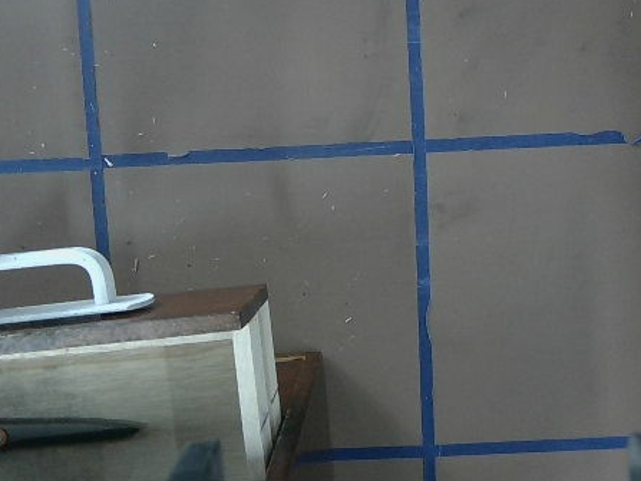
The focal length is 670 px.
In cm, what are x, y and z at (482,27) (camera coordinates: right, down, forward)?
(12.0, -15.7, 48.1)

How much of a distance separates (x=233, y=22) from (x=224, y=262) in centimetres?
18.0

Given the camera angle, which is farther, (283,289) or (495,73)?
(283,289)

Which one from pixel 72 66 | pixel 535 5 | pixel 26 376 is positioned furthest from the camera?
pixel 72 66

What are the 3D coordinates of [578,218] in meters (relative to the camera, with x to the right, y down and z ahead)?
(0.197, -0.016, 0.496)

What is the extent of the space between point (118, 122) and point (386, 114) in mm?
202

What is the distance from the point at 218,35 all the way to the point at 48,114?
143 millimetres

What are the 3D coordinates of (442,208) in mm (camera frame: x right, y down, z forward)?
(93, -24, 503)

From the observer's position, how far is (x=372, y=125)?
1.632ft

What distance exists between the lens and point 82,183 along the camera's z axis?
521mm

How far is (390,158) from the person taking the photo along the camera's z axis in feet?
1.641

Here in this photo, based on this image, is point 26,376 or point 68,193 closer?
point 26,376

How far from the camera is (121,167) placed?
20.35 inches

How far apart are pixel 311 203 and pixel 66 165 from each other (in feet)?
0.618

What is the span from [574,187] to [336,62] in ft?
0.666

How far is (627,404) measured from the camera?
1.683 ft

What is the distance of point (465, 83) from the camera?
0.488 meters

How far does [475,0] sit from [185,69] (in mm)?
221

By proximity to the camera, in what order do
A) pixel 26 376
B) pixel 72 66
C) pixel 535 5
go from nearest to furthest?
pixel 26 376, pixel 535 5, pixel 72 66

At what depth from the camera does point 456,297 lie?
0.511 m

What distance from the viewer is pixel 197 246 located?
1.711 feet

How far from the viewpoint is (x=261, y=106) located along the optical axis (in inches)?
19.77

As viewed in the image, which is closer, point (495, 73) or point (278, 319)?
point (495, 73)
